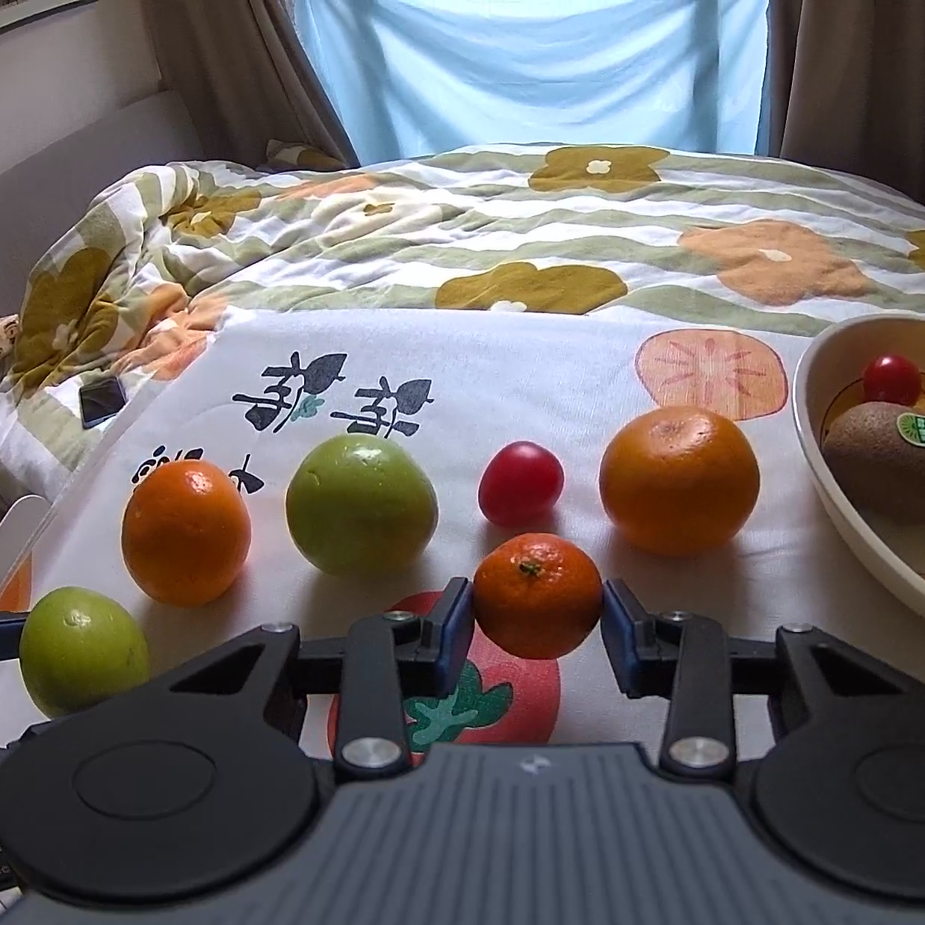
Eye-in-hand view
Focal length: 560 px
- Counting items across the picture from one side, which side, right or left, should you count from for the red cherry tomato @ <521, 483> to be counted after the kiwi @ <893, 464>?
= right
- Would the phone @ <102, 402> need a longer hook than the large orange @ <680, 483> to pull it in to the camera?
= yes
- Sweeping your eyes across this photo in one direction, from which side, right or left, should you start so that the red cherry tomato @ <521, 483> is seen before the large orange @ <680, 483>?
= left
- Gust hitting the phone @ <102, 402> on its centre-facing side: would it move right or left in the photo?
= left
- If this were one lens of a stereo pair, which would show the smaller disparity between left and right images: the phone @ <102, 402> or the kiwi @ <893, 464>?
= the phone
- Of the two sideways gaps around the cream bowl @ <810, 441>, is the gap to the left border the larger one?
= yes
